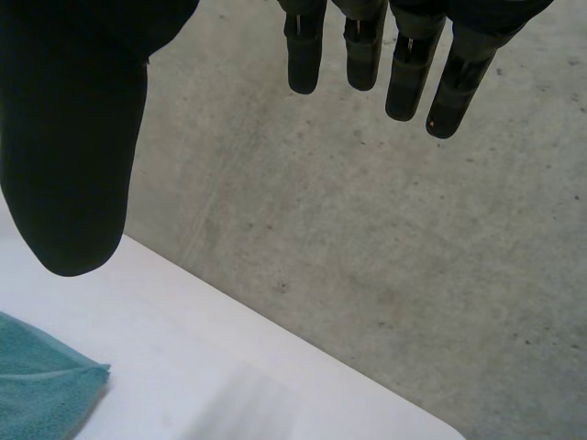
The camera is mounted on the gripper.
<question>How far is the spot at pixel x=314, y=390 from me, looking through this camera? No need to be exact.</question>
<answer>58 cm.</answer>
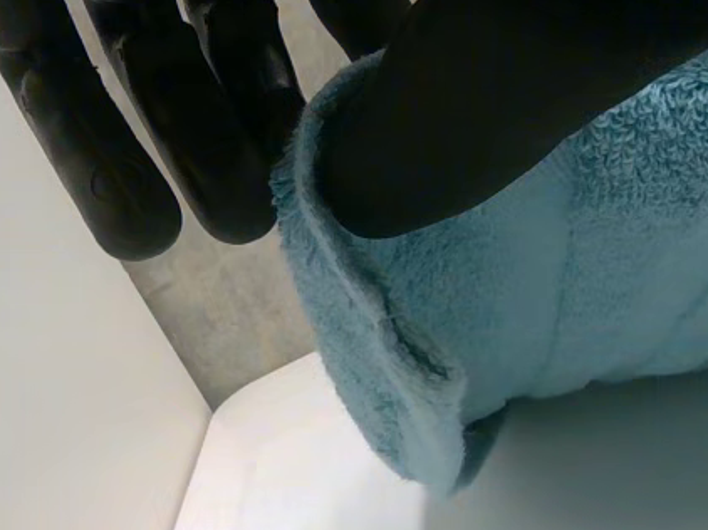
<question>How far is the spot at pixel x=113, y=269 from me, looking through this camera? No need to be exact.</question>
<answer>64 cm.</answer>
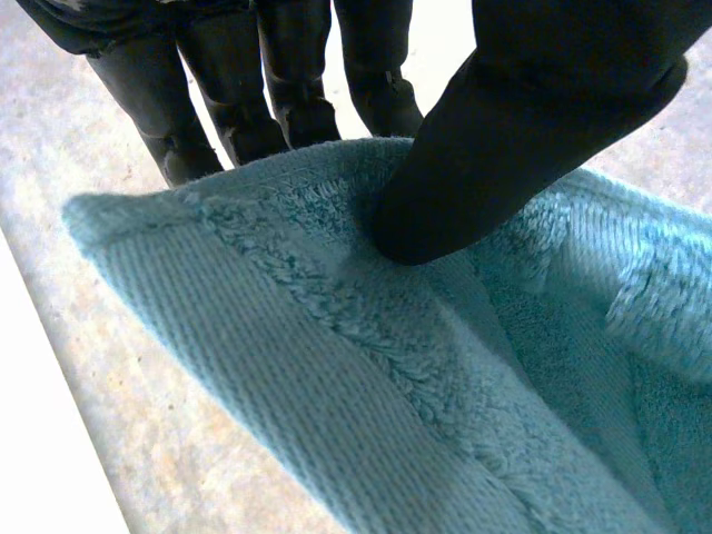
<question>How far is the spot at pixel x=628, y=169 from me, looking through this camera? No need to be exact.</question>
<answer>82 cm.</answer>
